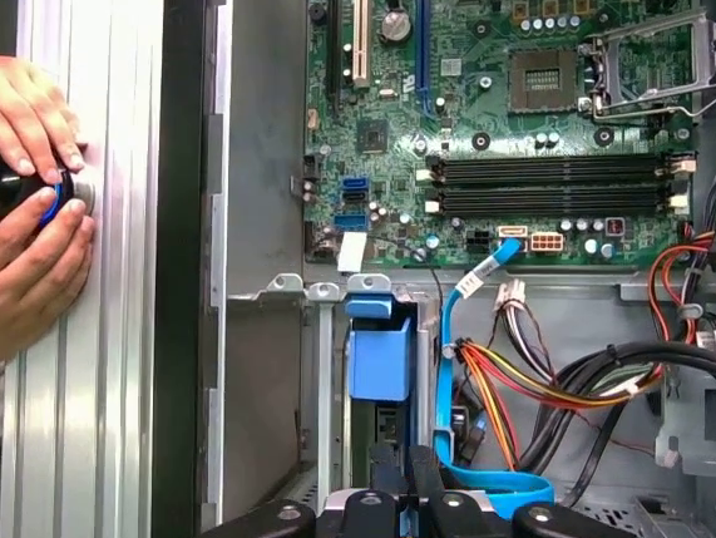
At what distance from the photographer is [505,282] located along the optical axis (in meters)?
0.320

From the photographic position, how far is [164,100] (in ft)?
0.641

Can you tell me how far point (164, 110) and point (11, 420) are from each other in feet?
1.199

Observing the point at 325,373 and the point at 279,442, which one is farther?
the point at 279,442

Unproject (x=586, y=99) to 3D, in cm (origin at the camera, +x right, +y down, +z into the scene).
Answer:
(14.2, -10.5, 30.4)

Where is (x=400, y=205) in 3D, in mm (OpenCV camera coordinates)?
(28, -42, 330)

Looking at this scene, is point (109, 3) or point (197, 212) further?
point (109, 3)

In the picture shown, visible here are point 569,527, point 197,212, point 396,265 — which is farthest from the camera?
point 396,265

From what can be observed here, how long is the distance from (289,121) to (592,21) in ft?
0.662

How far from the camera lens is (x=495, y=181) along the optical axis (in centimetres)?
31.1

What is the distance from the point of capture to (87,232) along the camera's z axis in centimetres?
40.2

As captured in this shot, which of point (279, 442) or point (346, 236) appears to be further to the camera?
point (279, 442)

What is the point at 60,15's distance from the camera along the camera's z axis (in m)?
0.421

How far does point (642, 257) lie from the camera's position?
29.5 centimetres

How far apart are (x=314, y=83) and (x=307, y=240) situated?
0.111 metres

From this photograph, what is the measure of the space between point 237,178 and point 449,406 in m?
0.162

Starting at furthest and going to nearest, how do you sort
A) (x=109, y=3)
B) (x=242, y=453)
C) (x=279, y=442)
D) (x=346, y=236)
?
(x=109, y=3), (x=279, y=442), (x=346, y=236), (x=242, y=453)

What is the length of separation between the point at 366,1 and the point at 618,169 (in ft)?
0.641

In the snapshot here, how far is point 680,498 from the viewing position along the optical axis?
295 mm

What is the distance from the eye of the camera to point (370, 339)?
19.0 cm

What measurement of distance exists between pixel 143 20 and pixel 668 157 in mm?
399

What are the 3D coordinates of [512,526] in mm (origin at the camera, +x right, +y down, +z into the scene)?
(33, 55, 104)

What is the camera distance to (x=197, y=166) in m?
0.192
